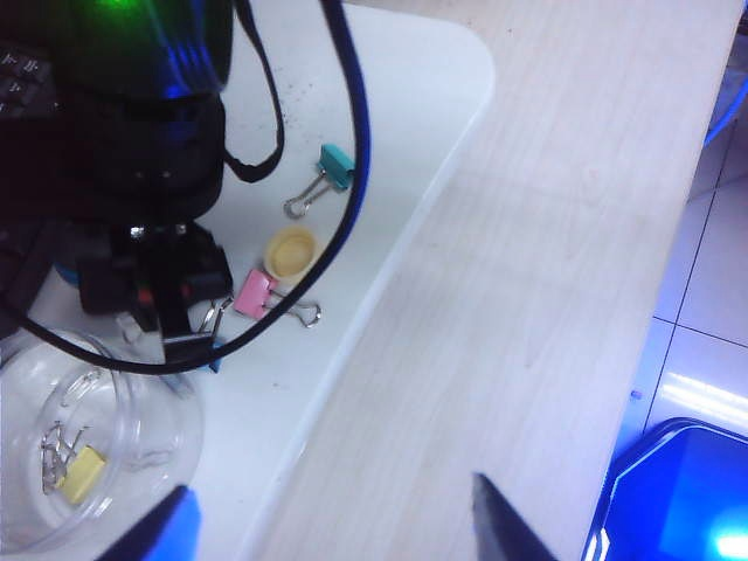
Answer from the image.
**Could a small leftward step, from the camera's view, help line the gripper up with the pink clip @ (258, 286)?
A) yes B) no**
A

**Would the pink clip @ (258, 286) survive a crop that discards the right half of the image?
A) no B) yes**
B

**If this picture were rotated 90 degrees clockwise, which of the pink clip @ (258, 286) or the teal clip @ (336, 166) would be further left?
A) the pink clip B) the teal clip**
A

